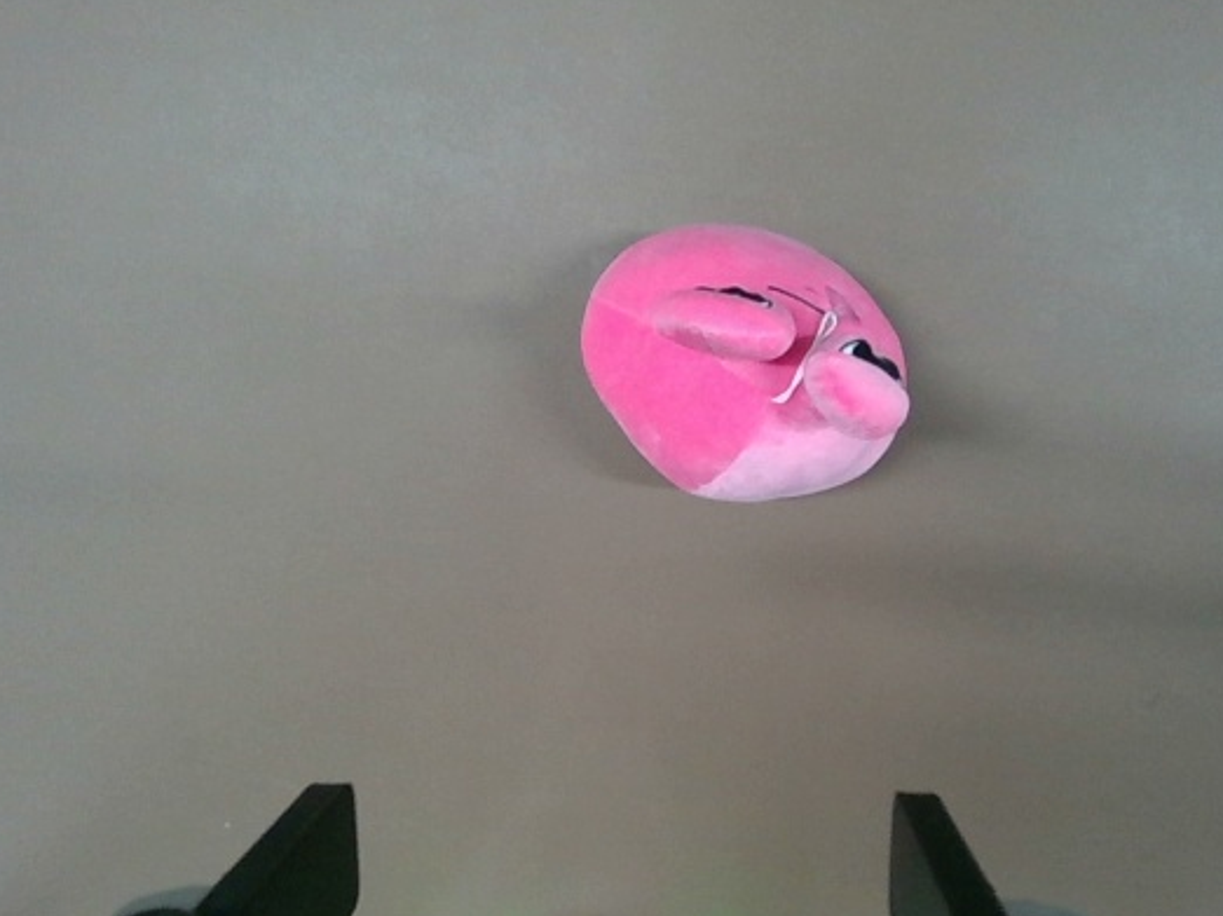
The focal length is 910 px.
[request] Width of the pink toy at <746, 361> please. Use mm. No need to be exact. Tell me briefly.
[reply] I'd estimate 147 millimetres.
[request] Estimate depth: the dark eye at <858, 350>. Use mm. No need to be exact. Tell me briefly.
[reply] The depth is 417 millimetres.
